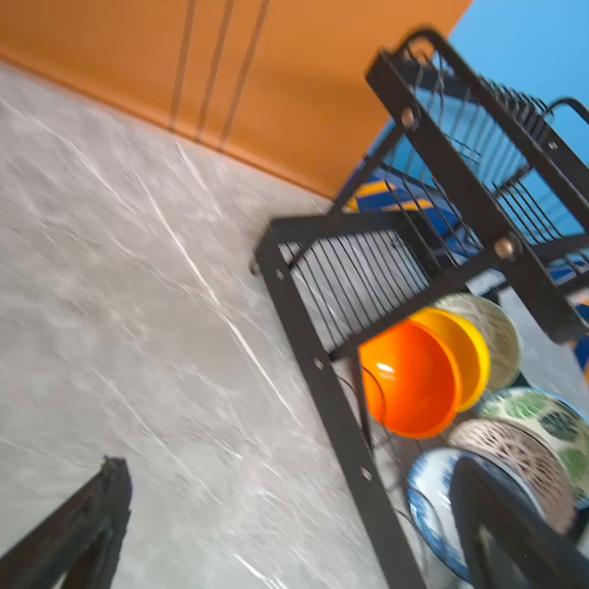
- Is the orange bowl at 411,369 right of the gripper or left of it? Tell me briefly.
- Right, that's it.
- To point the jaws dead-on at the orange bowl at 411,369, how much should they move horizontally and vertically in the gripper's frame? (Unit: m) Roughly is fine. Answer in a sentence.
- The gripper should go 0.13 meters right and 0.14 meters down.
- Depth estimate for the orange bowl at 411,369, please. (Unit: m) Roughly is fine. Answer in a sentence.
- Its depth is about 0.36 meters.
